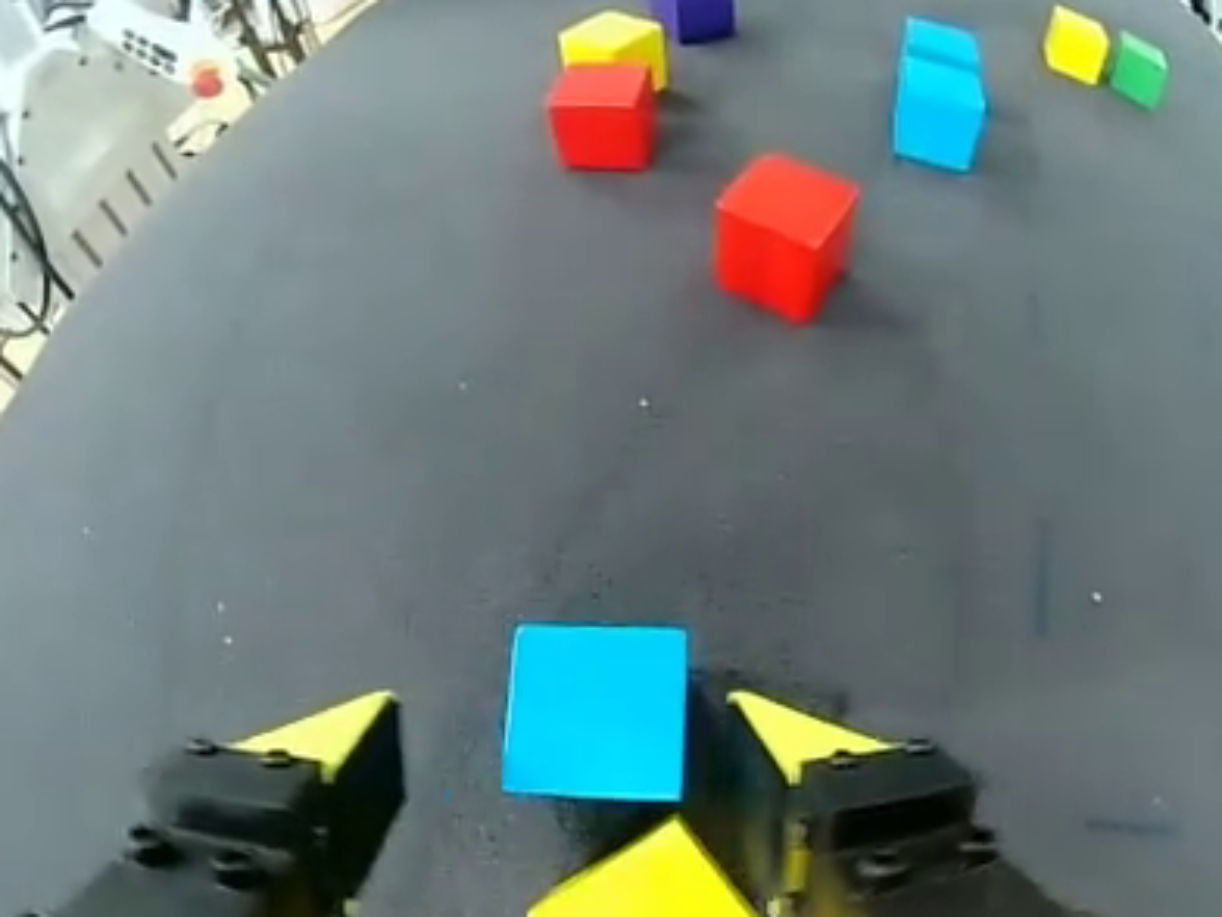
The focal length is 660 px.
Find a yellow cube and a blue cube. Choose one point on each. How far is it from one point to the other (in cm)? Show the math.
Yellow cube: pixel (603, 38), depth ≈ 21.2 cm
Blue cube: pixel (596, 725), depth ≈ 10.0 cm
Gap across the image ≈ 20.4 cm
Depth gap = 21.2 - 10.0 = 11.2 cm
Straight-line distance = sqrt(gap across the image^2 + depth gap^2) = sqrt(20.4^2 + 11.2^2) = 23.3 cm
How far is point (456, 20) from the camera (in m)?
0.31
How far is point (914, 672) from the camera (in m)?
0.12
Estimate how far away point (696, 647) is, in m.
0.14
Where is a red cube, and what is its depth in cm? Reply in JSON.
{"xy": [790, 210], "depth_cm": 15.2}
